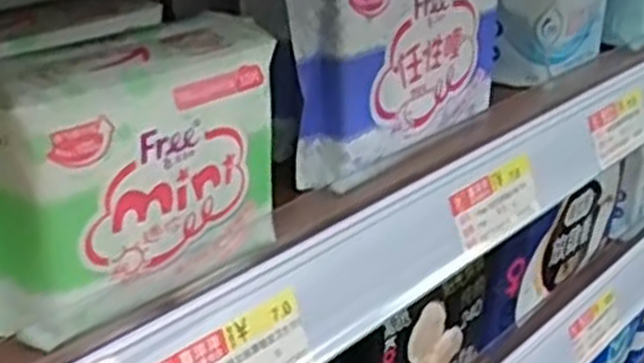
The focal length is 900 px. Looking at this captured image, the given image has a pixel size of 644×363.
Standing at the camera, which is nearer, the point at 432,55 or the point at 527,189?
the point at 432,55

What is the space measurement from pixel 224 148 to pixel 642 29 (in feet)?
1.16

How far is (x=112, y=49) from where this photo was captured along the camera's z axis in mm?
253

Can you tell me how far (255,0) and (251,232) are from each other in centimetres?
9.4

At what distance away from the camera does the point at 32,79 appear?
0.23m

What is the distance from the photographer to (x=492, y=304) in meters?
0.48

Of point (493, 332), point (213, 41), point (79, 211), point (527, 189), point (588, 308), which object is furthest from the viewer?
point (588, 308)

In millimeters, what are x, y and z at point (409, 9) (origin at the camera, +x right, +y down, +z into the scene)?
(34, -67, 349)

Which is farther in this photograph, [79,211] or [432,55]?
[432,55]

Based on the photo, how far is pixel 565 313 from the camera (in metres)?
0.55

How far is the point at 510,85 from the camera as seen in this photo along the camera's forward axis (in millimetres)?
464

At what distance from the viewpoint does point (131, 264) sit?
0.26 meters

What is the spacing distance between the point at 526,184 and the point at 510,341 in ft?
0.46

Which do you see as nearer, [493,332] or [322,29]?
[322,29]

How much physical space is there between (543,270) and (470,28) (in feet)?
0.63

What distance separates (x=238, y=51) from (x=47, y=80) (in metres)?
0.06

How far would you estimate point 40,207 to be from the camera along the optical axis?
0.756 ft

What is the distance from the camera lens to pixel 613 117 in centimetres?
47.8

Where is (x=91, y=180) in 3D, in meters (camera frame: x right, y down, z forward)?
(-0.060, 0.000, 0.235)

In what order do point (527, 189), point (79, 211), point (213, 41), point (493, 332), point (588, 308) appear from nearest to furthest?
1. point (79, 211)
2. point (213, 41)
3. point (527, 189)
4. point (493, 332)
5. point (588, 308)

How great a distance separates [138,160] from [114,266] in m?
0.03

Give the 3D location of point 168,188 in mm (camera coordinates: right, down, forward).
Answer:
(-43, 2, 256)

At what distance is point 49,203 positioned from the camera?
231 mm
